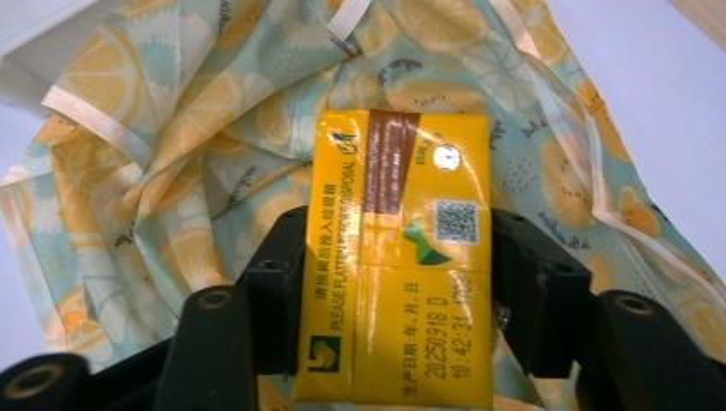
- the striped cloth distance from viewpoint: Not in the image.
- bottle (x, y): No bottle in this image.
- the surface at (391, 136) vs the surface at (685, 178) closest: The surface at (391, 136).
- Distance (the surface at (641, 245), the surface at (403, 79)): 0.13 m.
